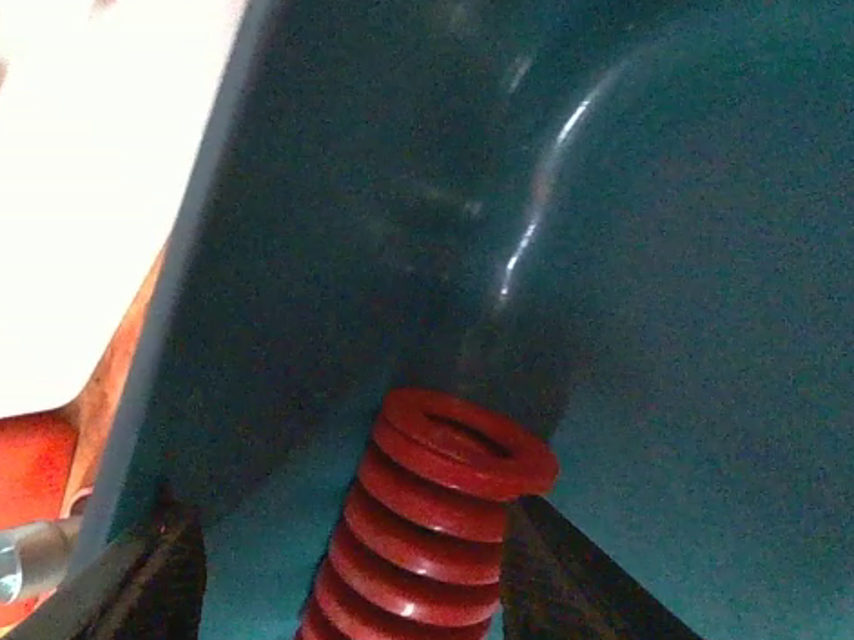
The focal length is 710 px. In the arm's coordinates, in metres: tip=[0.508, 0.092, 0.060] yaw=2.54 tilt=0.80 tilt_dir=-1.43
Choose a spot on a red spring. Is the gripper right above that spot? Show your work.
Red spring: pixel (427, 575)
Where the gripper would land: (385, 522)
Gap right in the image ≈ 0.006 m
Gap up in the image ≈ -0.007 m
Image right, in the arm's axes = (cos(yaw), sin(yaw)) = (cos(2.54), sin(2.54)) = (-0.824, 0.566)
Image up, in the arm's axes = (-sin(yaw), cos(yaw)) = (-0.566, -0.824)
Move = gap right × image right + gap up × image up = 0.006 × (-0.824, 0.566) + (-0.007) × (-0.566, -0.824) = (-0.001, 0.009) m
New position = tip + move = (0.508, 0.092) + (-0.001, 0.009) = (0.507, 0.101) m
Distance to move = √((-0.001)² + 0.009²) = 0.009 m
Lined up (within 0.02 m)? 0.009 < 0.02, so yes
